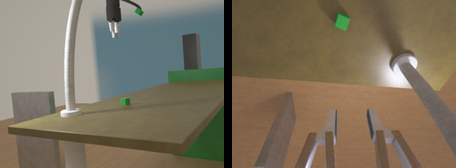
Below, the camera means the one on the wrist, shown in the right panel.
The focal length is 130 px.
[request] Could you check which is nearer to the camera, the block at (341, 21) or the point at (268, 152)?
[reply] the block at (341, 21)
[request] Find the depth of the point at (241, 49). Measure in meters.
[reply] 0.429m
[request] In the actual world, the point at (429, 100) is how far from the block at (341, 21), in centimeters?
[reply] 30.6cm
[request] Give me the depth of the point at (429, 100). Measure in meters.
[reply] 0.322m
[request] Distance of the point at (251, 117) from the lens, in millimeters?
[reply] 1793mm
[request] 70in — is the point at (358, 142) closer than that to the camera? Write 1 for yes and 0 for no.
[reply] 0
